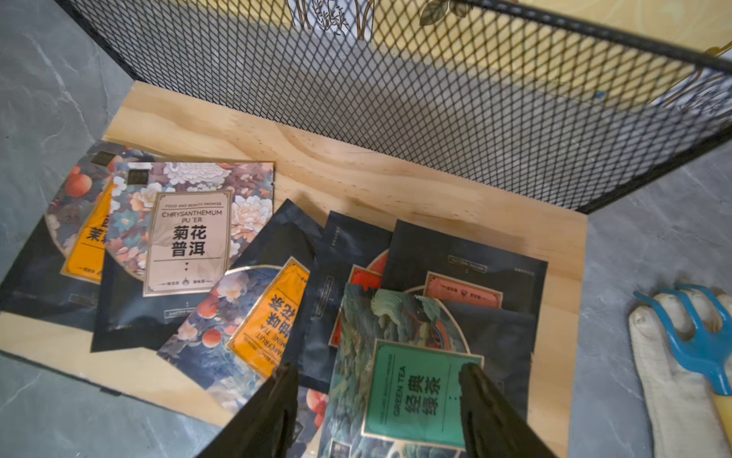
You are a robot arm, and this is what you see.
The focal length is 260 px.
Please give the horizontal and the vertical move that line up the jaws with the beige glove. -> Move 0.331m right and 0.183m down.
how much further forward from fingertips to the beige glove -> Roughly 0.118m ahead of the tips.
